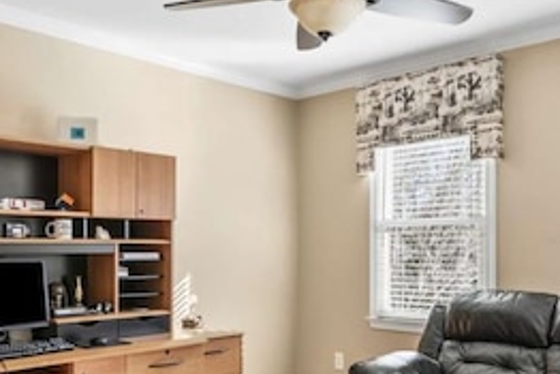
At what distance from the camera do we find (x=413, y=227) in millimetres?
4815

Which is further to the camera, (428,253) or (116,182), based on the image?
(428,253)

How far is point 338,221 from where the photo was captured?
17.3ft

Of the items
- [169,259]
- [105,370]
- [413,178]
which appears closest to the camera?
[105,370]

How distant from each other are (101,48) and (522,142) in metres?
2.77

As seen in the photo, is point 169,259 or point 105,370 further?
point 169,259

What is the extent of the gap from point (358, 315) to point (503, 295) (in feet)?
4.87

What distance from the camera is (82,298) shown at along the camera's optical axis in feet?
12.8

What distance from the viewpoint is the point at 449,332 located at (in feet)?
12.7

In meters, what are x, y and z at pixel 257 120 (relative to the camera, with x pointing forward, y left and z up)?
(5.29, 0.18, 0.51)

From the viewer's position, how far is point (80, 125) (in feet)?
12.5

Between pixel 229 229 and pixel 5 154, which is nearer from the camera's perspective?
pixel 5 154

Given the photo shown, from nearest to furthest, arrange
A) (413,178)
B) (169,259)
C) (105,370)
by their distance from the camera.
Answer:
1. (105,370)
2. (169,259)
3. (413,178)

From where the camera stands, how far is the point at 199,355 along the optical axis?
3764 mm

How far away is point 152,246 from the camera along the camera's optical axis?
4.13 meters

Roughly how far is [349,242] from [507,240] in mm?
1332

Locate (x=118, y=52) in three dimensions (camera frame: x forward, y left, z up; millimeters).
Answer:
(4373, 1055, 859)

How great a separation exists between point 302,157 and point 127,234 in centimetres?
199

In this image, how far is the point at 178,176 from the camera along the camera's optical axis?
4.68 meters

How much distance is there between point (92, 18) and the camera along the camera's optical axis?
399cm

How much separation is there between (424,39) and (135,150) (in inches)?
79.0

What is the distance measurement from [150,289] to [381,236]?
73.5 inches

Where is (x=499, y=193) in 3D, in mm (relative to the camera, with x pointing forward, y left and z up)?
(4327, -1456, -59)
